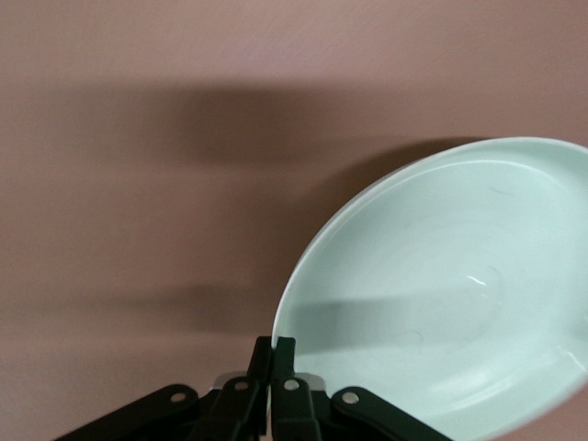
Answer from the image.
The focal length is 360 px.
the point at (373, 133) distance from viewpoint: 15.3 cm
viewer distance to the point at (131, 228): 16.6 cm
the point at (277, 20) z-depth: 13.3 cm
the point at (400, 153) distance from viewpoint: 15.7 cm
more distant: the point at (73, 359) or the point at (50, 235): the point at (73, 359)
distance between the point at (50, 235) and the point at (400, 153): 16.5 cm
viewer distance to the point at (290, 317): 16.4 cm
